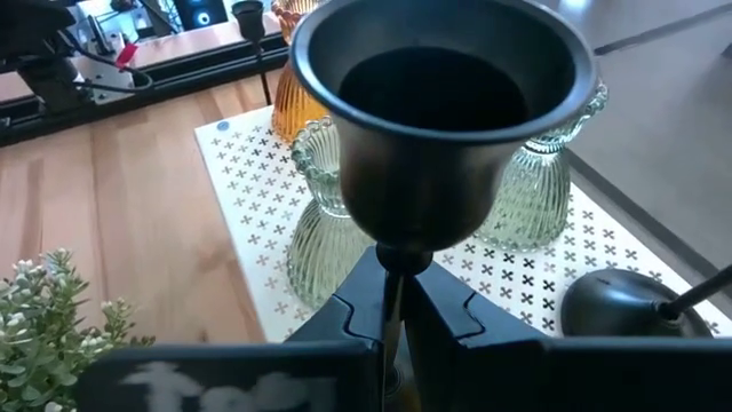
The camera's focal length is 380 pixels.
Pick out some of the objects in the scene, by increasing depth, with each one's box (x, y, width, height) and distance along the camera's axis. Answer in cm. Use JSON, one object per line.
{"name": "green potted plant", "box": [0, 248, 154, 164], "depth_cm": 16.0}
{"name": "green glass vase", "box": [475, 80, 132, 172], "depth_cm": 20.3}
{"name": "white perforated tray", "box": [196, 106, 536, 236], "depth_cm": 24.8}
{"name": "amber glass vase", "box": [272, 0, 55, 143], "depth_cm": 26.0}

